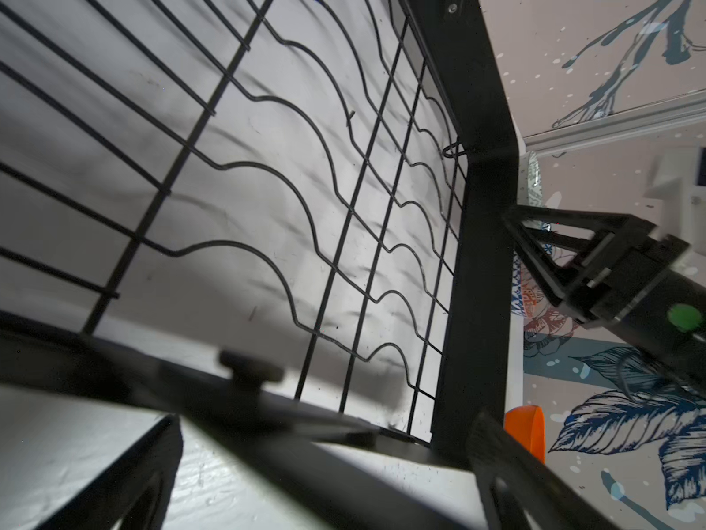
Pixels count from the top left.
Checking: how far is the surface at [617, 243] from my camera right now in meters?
0.221 m
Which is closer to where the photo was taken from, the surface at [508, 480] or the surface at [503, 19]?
the surface at [508, 480]
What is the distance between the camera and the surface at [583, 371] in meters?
0.665 m
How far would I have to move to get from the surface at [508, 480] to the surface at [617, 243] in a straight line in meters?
0.208 m
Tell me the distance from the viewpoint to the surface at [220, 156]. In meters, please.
0.133 m
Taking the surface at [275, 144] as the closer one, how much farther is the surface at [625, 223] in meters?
0.063 m
